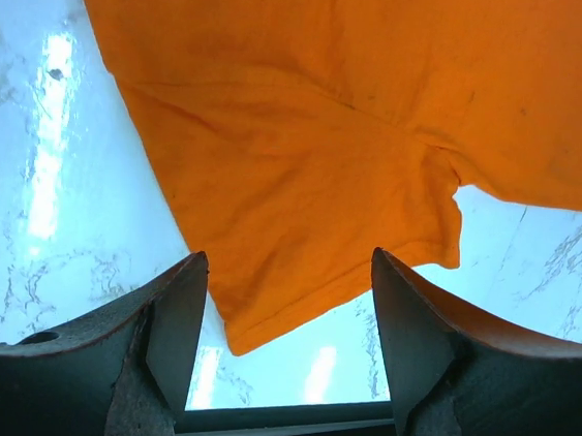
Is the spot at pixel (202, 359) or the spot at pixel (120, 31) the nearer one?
spot at pixel (120, 31)
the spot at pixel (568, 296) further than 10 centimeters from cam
Yes
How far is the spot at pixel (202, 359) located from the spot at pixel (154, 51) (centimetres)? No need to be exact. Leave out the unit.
18
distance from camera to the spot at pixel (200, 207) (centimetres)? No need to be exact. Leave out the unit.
21
